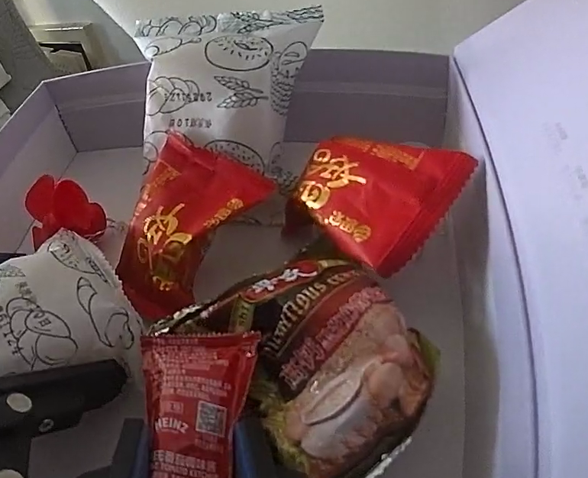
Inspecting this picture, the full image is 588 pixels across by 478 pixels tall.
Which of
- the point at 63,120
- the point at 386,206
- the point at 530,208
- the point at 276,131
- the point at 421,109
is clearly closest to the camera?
the point at 530,208

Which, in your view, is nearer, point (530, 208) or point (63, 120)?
point (530, 208)

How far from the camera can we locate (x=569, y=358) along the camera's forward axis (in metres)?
0.09

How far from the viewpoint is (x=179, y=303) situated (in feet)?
0.56

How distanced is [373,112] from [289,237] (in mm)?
81

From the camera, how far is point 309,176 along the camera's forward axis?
0.18 metres

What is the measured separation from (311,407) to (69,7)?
2.937 ft

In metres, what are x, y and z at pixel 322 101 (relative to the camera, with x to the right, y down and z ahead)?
(0.016, -0.069, 0.229)

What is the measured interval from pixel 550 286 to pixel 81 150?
0.26m

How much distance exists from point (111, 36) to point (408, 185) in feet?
2.51

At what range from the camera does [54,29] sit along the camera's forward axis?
792 mm

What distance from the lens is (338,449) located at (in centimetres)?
10.7

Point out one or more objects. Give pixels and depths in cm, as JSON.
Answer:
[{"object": "cereal packet", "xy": [347, 382], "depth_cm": 11.8}, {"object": "red ketchup sachet", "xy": [195, 444], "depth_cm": 11.1}]

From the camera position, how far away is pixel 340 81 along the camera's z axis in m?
0.22

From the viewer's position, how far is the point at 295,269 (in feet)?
0.50

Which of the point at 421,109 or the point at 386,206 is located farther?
the point at 421,109

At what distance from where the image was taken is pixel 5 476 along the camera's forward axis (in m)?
0.08

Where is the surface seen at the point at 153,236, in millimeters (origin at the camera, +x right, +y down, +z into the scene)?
(-52, -1, 169)
